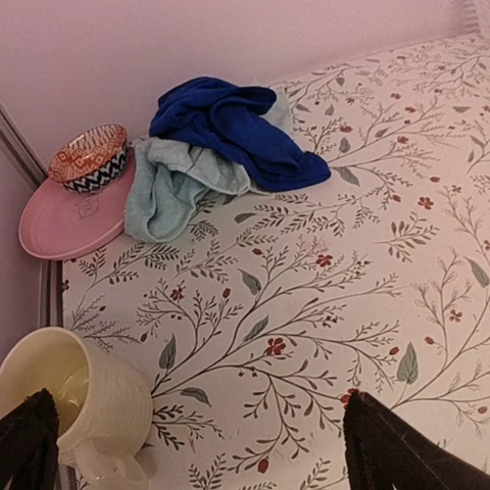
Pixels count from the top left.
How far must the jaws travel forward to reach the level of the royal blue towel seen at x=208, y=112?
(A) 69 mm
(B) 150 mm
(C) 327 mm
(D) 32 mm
C
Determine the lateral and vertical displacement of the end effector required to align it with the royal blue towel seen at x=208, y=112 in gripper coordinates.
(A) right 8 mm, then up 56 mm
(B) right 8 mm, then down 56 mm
A
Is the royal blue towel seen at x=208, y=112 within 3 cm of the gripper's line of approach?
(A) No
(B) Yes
A
